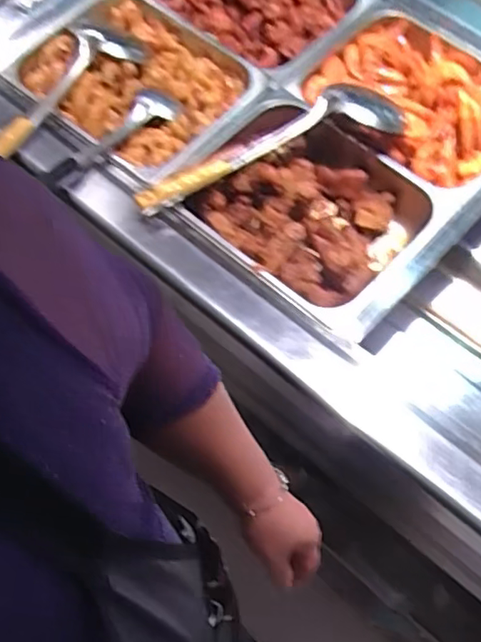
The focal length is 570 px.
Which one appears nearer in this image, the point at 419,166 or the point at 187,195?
the point at 187,195

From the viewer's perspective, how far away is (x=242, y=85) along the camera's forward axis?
901 mm

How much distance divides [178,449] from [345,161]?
530 millimetres

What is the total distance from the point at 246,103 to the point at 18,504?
0.783m

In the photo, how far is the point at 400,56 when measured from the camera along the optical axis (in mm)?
975

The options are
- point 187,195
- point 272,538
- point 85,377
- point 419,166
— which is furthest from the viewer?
point 419,166

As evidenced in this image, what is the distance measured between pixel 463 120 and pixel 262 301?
1.329ft

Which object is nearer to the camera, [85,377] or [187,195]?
[85,377]

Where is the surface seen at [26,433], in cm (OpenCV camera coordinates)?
(-7.9, 4.3, 20.7)

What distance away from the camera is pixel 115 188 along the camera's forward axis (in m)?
0.815

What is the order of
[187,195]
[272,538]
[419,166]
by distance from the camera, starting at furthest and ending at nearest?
[419,166] > [187,195] > [272,538]

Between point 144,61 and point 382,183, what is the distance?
15.11 inches

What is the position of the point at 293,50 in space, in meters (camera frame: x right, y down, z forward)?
(0.079, -0.379, 0.968)

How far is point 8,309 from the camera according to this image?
20.6cm

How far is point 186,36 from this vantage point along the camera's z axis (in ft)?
3.078

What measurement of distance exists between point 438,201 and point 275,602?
2.679 ft

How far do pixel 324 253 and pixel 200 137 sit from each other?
0.794ft

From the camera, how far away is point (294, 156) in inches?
34.09

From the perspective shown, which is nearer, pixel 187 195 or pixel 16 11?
pixel 187 195

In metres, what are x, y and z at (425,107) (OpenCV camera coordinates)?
(0.267, -0.288, 0.918)

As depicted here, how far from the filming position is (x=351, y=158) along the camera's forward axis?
86.5 centimetres

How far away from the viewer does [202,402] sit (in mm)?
472

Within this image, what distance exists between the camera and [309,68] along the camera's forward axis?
3.095 ft
